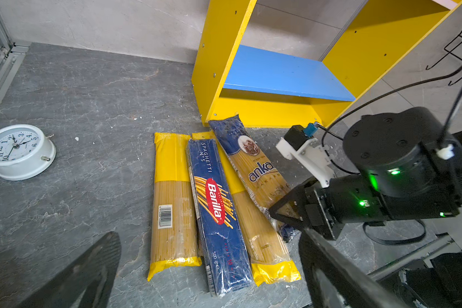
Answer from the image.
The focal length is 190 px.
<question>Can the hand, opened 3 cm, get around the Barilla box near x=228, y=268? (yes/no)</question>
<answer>no</answer>
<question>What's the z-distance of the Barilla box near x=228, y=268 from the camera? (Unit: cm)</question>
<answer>29</answer>
